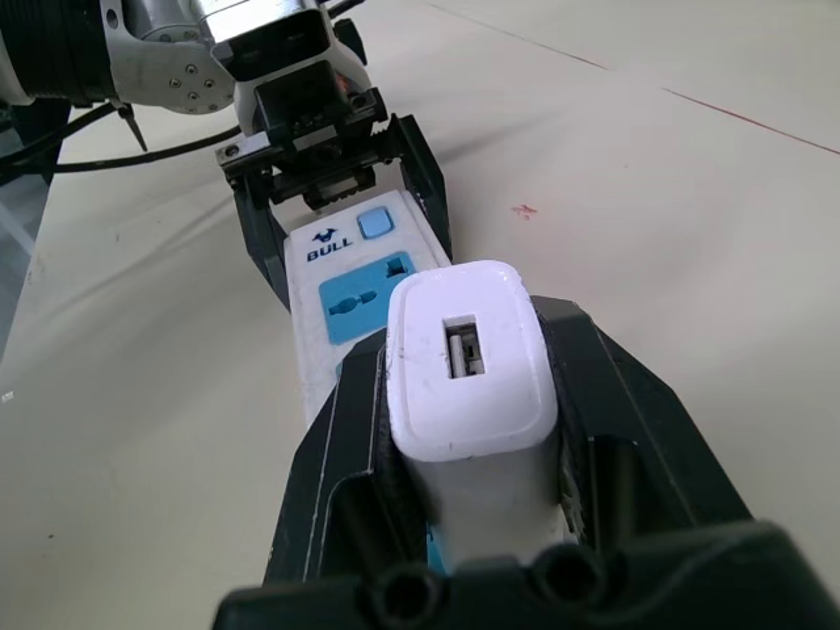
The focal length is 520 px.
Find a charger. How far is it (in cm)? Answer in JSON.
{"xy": [470, 383], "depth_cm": 7.0}
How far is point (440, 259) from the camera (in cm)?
18.1
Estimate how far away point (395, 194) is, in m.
0.21
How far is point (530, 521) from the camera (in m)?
0.08
